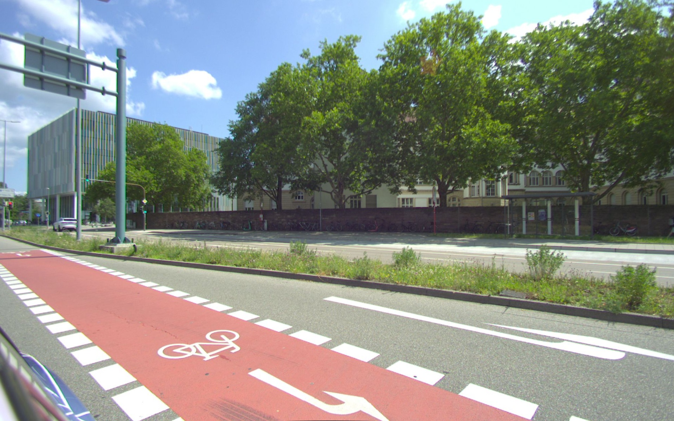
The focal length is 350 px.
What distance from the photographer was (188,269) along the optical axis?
925 cm

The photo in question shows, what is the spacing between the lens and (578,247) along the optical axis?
15.9 meters

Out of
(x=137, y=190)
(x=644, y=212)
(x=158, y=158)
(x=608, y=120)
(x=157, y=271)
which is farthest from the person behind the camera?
(x=158, y=158)

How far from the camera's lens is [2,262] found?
462 inches

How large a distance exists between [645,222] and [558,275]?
26.9m

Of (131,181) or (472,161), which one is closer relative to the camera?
(472,161)

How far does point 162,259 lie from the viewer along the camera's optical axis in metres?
10.6

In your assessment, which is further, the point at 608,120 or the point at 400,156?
the point at 400,156

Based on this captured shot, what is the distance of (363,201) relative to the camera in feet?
146

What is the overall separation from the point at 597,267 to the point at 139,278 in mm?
12304

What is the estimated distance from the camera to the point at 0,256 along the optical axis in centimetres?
1351

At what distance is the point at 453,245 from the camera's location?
65.1 ft

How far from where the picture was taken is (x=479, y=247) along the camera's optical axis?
18.1m

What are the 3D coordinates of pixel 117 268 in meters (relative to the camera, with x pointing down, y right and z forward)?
(1.60, -6.00, 9.79)

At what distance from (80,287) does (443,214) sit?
2739 centimetres

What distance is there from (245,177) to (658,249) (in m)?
30.3

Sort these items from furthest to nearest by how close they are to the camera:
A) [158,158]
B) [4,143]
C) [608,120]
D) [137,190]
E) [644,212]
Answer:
[158,158] > [137,190] > [4,143] > [644,212] > [608,120]

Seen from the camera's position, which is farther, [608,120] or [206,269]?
[608,120]

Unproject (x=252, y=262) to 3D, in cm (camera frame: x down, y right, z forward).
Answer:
(135, -205, 907)

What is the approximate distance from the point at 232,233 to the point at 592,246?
31169 mm

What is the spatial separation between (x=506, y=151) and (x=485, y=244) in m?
6.82

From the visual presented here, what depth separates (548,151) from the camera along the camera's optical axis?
2609cm

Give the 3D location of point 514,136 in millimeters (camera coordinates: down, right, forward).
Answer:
(-5436, 14009, 26929)
